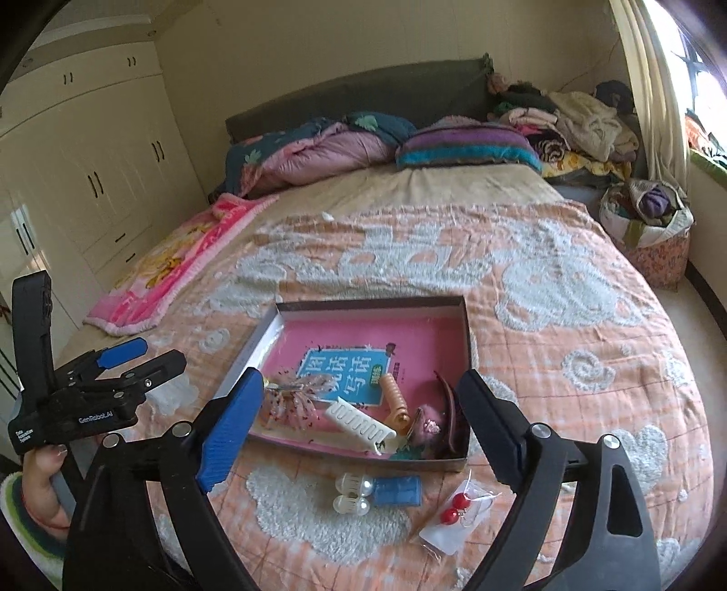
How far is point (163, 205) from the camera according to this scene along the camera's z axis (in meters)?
2.065

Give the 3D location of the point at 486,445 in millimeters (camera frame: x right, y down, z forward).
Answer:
(45, 53, 84)

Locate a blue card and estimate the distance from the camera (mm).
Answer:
(376, 493), 212 mm

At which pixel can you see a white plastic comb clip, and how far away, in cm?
[363, 425], 25.0 cm

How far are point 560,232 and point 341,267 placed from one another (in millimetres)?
494

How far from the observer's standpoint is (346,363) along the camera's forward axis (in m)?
0.361

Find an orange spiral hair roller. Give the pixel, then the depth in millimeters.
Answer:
(395, 400), 284 millimeters

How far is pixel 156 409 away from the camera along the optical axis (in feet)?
1.153

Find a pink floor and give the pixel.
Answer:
(431,341)

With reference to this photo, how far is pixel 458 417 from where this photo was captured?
23.7 cm

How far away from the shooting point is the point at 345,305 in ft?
1.393

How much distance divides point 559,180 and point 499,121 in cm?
48.7

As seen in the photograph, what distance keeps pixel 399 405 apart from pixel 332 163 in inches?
48.56

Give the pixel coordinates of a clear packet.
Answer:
(454, 508)

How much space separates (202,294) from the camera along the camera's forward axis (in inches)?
25.05

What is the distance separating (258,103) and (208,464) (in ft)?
8.717

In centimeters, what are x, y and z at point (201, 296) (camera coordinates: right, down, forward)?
(-40.8, -0.6, 63.2)

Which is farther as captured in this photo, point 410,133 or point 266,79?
point 266,79

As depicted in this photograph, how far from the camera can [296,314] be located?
0.455 metres

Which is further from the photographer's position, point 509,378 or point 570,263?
point 570,263

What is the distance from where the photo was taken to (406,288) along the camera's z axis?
0.451 meters
